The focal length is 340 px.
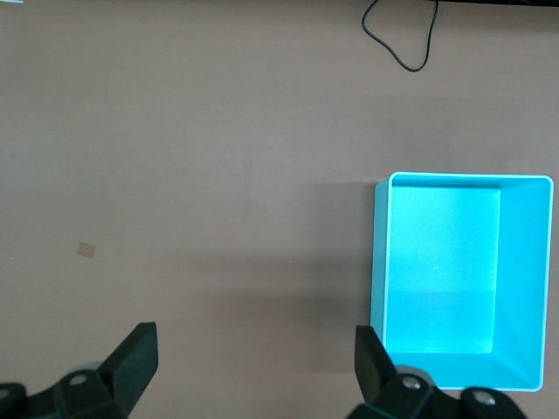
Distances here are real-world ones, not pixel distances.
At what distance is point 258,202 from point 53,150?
36.0 centimetres

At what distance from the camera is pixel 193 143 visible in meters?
0.573

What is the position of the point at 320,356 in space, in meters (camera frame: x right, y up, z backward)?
(0.068, -0.254, -0.587)

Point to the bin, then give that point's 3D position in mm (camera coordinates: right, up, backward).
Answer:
(524, 187), at (377, 37, -520)

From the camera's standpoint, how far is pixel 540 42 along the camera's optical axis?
573mm

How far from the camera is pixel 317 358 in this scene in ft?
1.926

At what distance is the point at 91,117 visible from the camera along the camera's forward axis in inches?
22.46

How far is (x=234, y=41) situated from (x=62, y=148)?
34.6 cm

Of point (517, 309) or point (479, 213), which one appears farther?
point (479, 213)

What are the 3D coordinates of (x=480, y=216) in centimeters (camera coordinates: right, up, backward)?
(34.3, -1.0, -57.8)

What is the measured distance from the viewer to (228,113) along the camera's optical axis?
572 millimetres

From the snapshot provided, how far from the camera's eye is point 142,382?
0.134m

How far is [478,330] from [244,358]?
40.8cm

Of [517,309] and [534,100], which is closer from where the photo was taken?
[517,309]

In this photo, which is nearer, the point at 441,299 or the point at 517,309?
the point at 517,309

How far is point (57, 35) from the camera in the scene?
0.565 metres

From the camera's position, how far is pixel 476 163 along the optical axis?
579 millimetres

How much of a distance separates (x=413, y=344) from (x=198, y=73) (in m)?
0.592
